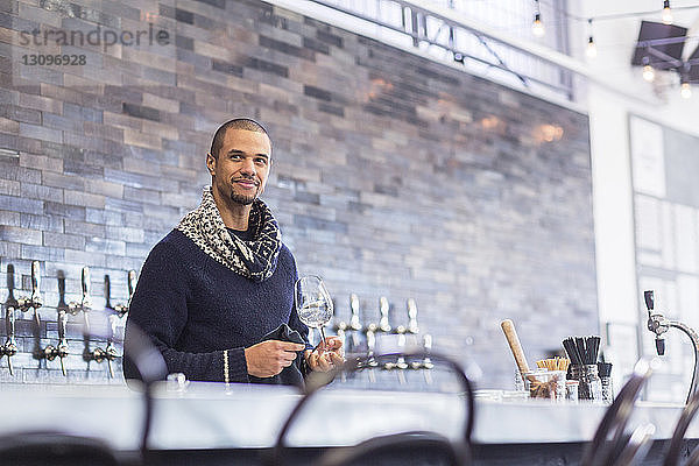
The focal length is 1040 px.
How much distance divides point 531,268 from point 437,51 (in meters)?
1.63

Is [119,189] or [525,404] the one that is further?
[119,189]

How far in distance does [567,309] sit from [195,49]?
361 cm

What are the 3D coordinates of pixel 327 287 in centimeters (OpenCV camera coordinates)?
(-12, 29, 556)

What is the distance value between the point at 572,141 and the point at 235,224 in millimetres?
5313

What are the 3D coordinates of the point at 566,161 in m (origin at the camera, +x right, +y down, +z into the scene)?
(1.62, -0.54, 7.76)

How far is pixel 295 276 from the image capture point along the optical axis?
10.3 ft

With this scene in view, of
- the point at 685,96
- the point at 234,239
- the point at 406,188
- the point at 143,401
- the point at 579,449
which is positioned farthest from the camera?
the point at 685,96

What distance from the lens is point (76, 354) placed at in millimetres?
4270

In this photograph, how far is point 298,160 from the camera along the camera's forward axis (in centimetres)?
559

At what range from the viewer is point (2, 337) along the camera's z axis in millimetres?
4023

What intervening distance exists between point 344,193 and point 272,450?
14.9 ft

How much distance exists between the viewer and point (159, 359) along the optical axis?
7.88 feet

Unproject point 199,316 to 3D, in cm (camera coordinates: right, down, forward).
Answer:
(-40, 22, 277)

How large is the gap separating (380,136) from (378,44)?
0.56 meters

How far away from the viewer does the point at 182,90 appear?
16.4 feet

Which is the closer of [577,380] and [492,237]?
[577,380]

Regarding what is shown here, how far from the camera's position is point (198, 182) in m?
4.96

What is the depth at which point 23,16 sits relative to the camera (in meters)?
4.32

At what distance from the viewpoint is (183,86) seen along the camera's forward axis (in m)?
5.02

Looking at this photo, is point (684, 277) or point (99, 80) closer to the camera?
point (99, 80)

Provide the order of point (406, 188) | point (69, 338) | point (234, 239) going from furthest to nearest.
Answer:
point (406, 188), point (69, 338), point (234, 239)

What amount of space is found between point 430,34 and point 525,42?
2.63ft
